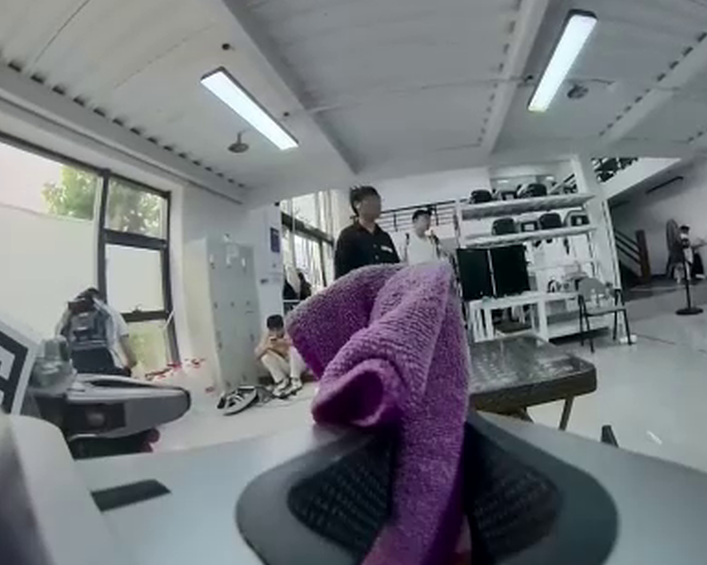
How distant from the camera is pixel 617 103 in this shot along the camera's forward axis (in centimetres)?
202.8

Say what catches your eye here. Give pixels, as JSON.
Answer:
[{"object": "cloth", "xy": [396, 400]}]

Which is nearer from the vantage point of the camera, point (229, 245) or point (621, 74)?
point (621, 74)

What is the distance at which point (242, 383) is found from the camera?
349.9cm

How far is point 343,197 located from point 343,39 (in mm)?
3791

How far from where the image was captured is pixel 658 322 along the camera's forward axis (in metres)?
2.253

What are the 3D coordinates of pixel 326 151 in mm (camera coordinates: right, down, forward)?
(-419, -1753, 3656)

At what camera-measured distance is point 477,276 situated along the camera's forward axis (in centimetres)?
226.6

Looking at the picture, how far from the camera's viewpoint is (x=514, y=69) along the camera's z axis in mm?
1745

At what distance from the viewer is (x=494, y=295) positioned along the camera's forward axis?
231.8cm

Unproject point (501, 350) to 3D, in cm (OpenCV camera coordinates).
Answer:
(59.8, 29.2, 102.1)

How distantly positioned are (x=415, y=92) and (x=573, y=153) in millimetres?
2664

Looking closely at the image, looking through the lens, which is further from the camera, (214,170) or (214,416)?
(214,170)

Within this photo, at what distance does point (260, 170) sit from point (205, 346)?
250.0 centimetres

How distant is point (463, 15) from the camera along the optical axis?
4.799 feet

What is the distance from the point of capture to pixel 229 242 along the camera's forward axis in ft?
12.084

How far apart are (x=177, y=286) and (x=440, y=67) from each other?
12.474 feet

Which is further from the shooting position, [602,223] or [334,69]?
[602,223]
